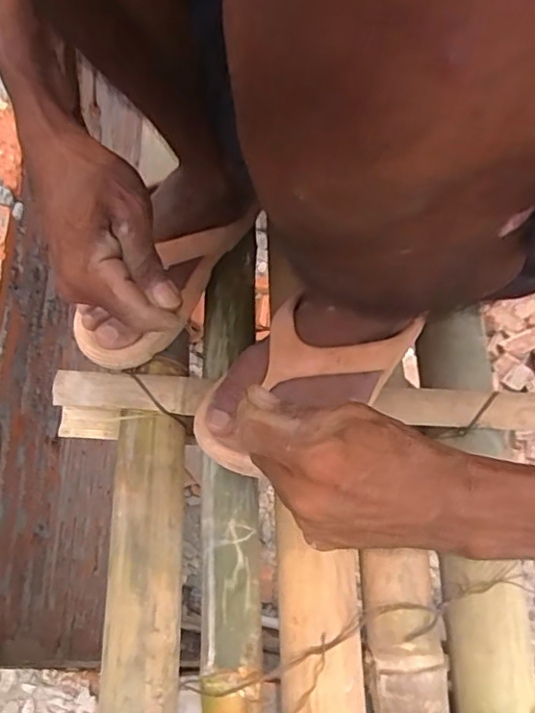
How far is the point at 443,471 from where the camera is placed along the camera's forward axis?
0.984 ft

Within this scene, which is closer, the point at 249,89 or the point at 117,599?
the point at 249,89

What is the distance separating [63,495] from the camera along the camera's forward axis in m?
1.03

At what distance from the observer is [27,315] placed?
76.6cm

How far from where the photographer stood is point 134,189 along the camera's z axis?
13.92 inches

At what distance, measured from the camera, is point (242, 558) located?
1.468ft

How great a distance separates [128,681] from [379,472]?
0.26 metres

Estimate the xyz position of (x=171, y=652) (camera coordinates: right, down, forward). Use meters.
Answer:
(-0.074, 0.234, 0.400)

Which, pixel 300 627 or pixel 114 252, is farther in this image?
pixel 300 627

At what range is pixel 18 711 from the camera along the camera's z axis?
0.39 metres

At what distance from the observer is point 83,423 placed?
1.819 ft

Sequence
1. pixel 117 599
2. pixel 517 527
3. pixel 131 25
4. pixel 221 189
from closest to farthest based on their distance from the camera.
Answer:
pixel 517 527 < pixel 131 25 < pixel 117 599 < pixel 221 189

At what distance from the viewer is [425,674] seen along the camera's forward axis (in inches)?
16.57

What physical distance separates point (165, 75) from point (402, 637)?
426 millimetres

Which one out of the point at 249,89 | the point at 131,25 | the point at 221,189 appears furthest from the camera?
the point at 221,189

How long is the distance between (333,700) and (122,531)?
20.9 cm

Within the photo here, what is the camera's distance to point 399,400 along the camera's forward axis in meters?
0.53

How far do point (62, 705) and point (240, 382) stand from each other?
0.31 metres

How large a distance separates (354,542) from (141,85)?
0.30 metres

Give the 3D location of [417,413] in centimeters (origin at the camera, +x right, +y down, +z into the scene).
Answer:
(12.6, 5.6, 51.9)

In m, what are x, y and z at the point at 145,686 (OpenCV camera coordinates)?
(-0.089, 0.247, 0.373)

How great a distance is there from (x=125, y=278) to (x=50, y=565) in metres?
0.79
